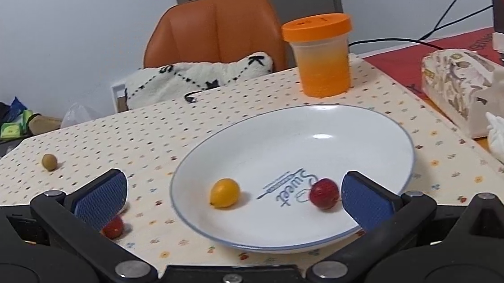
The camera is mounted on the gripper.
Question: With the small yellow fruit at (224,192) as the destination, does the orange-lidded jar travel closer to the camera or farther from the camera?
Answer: closer

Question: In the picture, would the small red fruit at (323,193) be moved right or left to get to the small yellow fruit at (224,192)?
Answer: left

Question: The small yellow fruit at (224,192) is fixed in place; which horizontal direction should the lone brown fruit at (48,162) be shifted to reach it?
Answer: right

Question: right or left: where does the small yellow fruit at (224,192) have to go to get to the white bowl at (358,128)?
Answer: right

